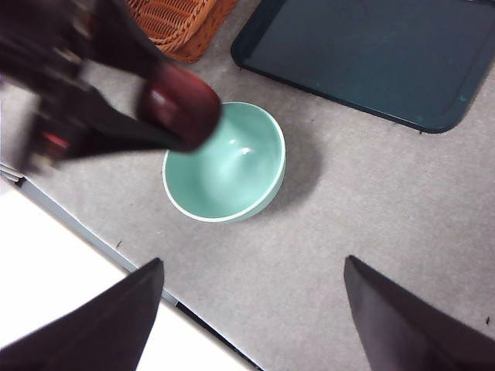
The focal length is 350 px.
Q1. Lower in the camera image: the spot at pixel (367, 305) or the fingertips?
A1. The spot at pixel (367, 305).

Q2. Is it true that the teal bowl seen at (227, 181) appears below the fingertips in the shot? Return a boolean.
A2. False.

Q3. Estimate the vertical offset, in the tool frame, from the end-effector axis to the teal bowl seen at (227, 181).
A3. Down 0.06 metres.

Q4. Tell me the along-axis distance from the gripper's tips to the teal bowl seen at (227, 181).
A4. 0.24 metres.

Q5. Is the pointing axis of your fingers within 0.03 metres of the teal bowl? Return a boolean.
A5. False

